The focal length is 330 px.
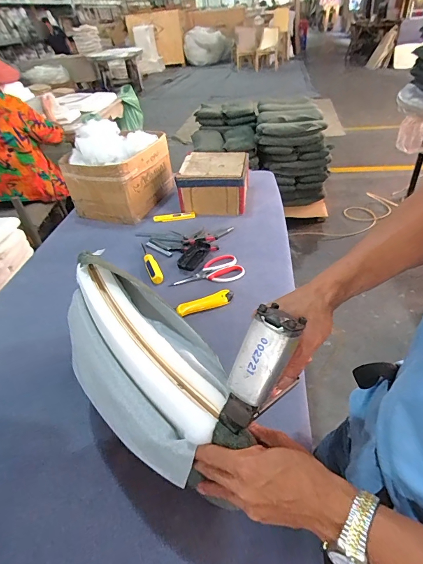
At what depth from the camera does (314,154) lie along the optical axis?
2.23 meters

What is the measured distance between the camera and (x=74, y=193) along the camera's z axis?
1113 millimetres

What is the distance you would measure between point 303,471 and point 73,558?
13.47 inches

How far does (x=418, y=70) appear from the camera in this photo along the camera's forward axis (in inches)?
74.50

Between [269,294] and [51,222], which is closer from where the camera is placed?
[269,294]

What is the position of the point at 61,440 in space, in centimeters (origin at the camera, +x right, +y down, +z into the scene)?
(-25.2, 26.5, 54.7)

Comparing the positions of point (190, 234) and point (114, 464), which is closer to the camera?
point (114, 464)

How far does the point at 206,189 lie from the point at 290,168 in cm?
138.3

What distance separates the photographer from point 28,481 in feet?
1.65

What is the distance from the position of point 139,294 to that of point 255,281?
0.39 metres

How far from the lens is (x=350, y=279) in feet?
1.20

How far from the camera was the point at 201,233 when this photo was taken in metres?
1.00

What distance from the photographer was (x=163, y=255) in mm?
910

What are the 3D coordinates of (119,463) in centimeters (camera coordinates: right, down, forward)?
(-14.4, 28.5, 51.3)

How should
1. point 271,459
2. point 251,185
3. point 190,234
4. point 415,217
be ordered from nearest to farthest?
point 271,459 < point 415,217 < point 190,234 < point 251,185

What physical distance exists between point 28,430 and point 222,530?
1.202 feet

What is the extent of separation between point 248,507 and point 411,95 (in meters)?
2.36

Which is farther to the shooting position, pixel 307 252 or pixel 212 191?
pixel 307 252

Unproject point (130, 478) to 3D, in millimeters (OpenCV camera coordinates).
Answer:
(-123, 298, 495)

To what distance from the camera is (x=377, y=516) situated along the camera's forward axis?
267mm

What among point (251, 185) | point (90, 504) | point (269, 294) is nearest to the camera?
point (90, 504)

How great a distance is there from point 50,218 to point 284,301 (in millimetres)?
2196

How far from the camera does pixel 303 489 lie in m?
0.30
